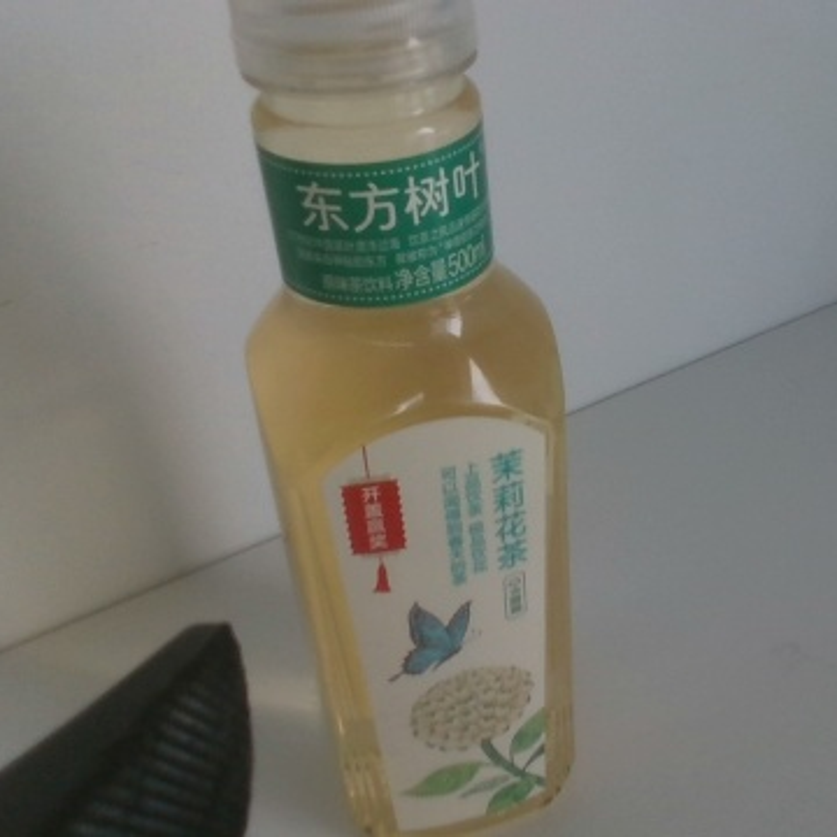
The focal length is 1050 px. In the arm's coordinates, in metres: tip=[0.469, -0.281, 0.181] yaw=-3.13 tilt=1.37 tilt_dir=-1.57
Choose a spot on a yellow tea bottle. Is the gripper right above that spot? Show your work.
Yellow tea bottle: at (405, 442)
Where the gripper would land: below the picture
Offset right in the picture ≈ -0.028 m
Offset up in the picture ≈ 0.083 m
Picture right, in the arm's axes = (cos(yaw), sin(yaw)) = (cos(-3.13), sin(-3.13)) = (-1.000, -0.012)
Picture up, in the arm's axes = (-sin(yaw), cos(yaw)) = (0.012, -1.000)
Move = offset right * picture right + offset up * picture up = -0.028 * (-1.000, -0.012) + 0.083 * (0.012, -1.000) = (0.029, -0.083) m
Goal = tip + move = (0.469, -0.281) + (0.029, -0.083) = (0.498, -0.364) m
Distance to move = sqrt(0.029^2 + (-0.083)^2) = 0.088 m
Lined up (within 0.02 m)? 0.088 >= 0.02, so no
